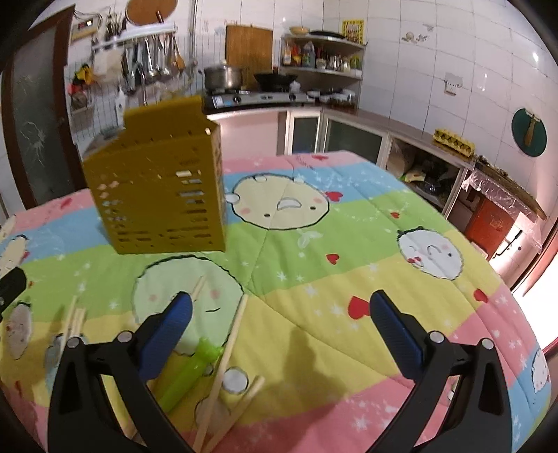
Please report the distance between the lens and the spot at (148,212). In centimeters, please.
19.6 cm.
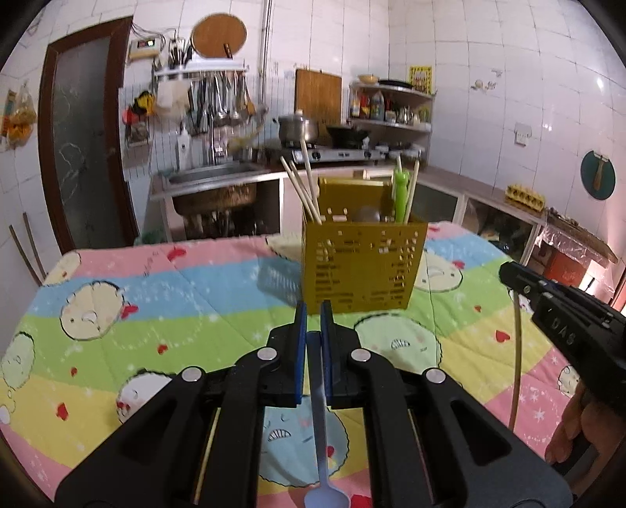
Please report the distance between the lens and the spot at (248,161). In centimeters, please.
138.8 cm.
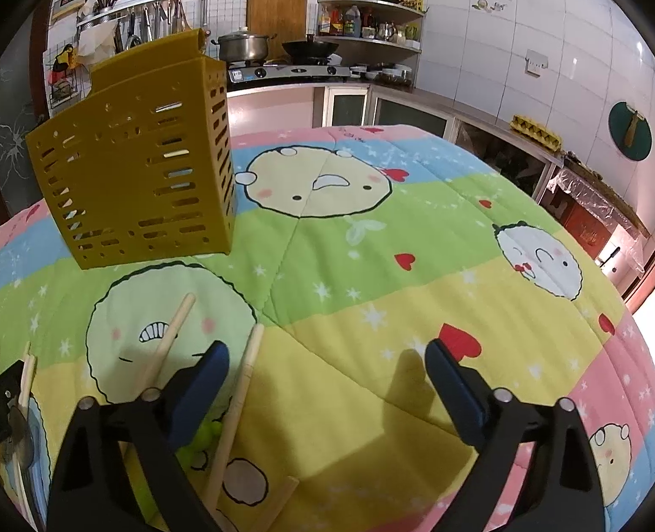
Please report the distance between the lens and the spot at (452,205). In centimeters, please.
21.9 cm.
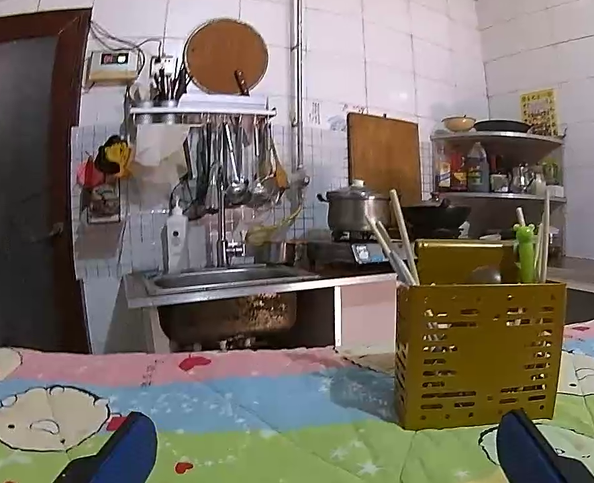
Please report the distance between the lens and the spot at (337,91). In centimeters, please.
191.1 cm.
